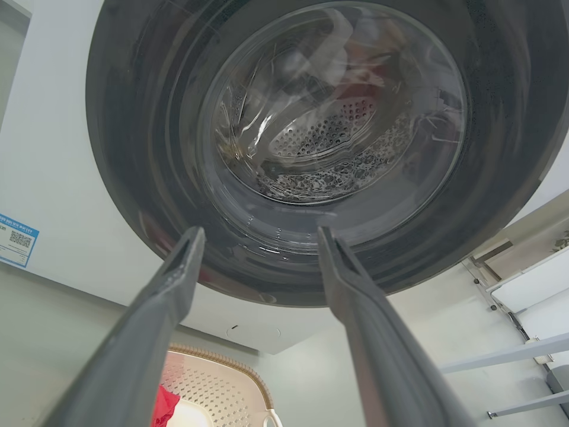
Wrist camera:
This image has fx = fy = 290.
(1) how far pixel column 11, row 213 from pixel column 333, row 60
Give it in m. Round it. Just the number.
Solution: 0.46
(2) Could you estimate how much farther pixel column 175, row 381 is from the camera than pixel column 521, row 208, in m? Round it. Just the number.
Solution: 0.10
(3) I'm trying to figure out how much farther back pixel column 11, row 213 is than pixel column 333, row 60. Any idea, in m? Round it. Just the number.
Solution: 0.06
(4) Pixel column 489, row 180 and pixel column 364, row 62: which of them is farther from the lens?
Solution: pixel column 489, row 180
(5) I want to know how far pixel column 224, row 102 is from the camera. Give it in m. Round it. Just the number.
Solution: 0.31
